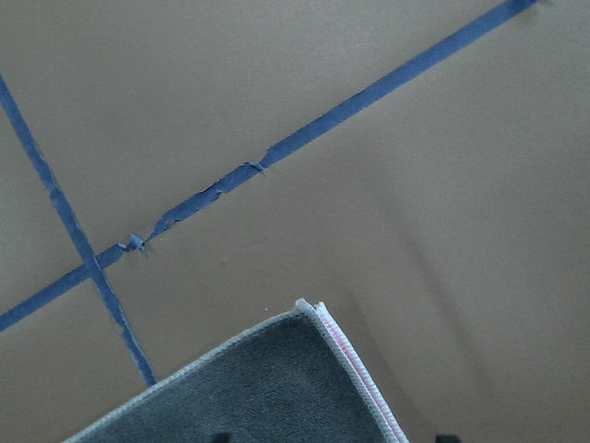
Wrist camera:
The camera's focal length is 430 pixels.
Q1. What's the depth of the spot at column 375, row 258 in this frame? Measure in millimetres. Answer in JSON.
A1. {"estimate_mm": 254}

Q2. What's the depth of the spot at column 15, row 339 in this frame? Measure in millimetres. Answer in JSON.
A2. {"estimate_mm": 294}

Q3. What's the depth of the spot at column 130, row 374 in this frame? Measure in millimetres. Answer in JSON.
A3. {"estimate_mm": 279}

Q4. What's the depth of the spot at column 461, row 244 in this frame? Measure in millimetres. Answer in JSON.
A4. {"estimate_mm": 245}

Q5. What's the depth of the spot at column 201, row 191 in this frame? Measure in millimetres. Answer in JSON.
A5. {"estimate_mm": 272}

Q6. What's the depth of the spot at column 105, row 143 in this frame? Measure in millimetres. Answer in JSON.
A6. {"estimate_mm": 284}

